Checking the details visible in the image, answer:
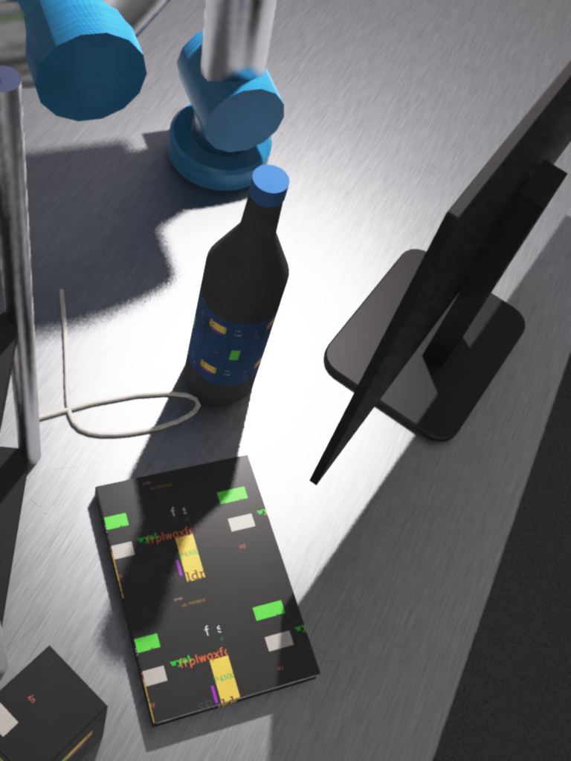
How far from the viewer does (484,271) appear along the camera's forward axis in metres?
0.92

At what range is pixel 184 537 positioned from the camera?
0.88m

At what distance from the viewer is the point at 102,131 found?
1.15 m

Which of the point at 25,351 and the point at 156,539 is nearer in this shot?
the point at 25,351

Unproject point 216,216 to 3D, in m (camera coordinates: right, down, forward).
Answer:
(-0.081, -0.193, 1.112)

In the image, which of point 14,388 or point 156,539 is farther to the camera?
point 156,539

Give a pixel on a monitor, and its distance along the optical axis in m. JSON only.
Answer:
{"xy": [444, 272], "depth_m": 0.658}

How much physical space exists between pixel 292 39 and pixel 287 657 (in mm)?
851

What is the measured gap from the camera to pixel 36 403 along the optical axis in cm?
81.9

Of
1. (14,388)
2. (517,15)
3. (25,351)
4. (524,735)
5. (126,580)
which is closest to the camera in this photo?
(25,351)

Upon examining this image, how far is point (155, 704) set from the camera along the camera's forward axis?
0.80 metres

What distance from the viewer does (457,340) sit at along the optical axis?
100.4 cm

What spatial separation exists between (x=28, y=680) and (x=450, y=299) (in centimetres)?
50.6

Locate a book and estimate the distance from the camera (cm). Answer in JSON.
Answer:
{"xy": [203, 588], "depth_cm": 86.0}

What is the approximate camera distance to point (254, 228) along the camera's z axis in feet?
2.56

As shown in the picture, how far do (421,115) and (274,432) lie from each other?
1.772 feet

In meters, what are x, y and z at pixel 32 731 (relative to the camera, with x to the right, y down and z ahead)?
(-0.181, 0.250, 0.674)

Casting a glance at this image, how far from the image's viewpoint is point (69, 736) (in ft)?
2.22

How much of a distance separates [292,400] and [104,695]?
1.160 feet
